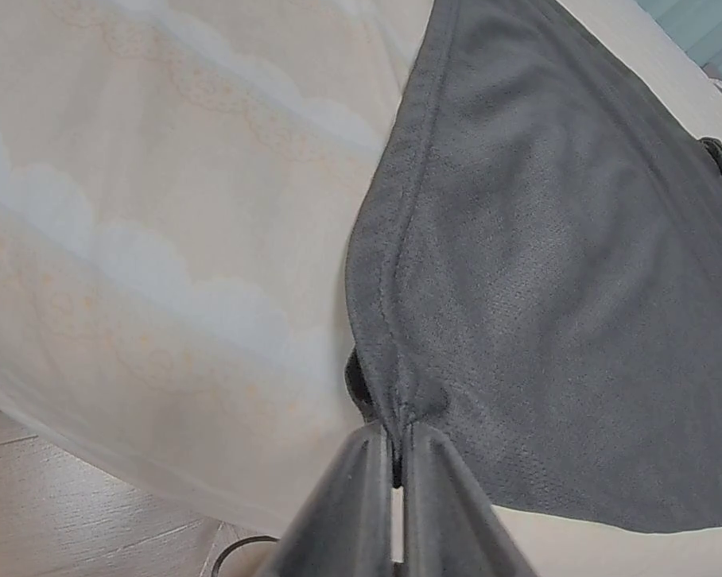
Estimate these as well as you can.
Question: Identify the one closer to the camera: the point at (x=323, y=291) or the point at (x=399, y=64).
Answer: the point at (x=323, y=291)

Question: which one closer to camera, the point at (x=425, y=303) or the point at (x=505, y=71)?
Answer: the point at (x=425, y=303)

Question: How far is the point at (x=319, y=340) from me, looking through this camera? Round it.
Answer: 4 inches

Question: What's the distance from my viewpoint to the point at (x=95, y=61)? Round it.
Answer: 4 inches

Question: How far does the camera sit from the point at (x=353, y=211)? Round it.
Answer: 5 inches

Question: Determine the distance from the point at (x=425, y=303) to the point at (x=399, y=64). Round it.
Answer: 4 inches

